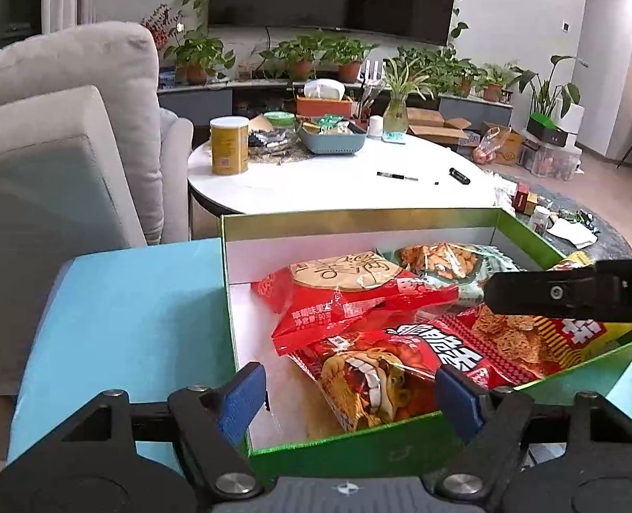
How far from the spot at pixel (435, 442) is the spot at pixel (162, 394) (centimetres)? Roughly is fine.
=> 17 centimetres
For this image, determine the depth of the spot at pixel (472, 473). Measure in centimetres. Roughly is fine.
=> 6 centimetres
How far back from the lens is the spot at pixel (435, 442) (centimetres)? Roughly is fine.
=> 17 centimetres
